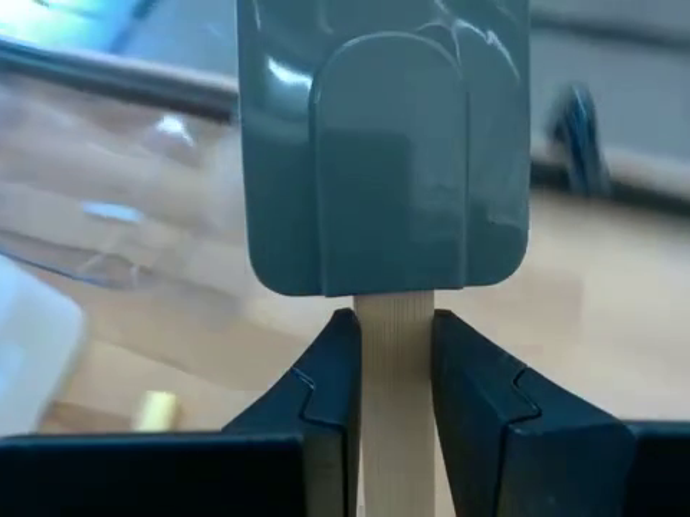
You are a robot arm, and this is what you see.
From this vantage point, how far off is pixel (666,283)? 0.278 m.
distance pixel (342,420) and pixel (666,283) 0.292 m.
whats closer to the camera pixel (345,39) or pixel (342,420) Pixel (342,420).
What's the z-distance of pixel (194,315) from the camera? 0.311 m.
Depth of pixel (9,430) from the viewer? 0.276 m.
Give the 3D distance separating pixel (345,39) and pixel (194,315). 0.254 m.
Which one is farther, camera-wise: pixel (318,23) or pixel (58,259)? Pixel (58,259).
